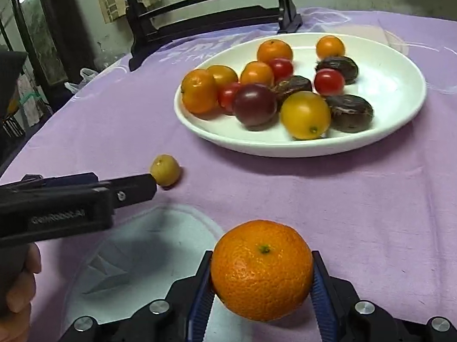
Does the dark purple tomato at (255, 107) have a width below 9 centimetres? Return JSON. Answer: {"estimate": true}
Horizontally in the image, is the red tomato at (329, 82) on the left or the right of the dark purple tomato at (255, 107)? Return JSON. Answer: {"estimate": "right"}
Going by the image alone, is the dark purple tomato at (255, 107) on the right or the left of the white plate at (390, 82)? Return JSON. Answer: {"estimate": "left"}
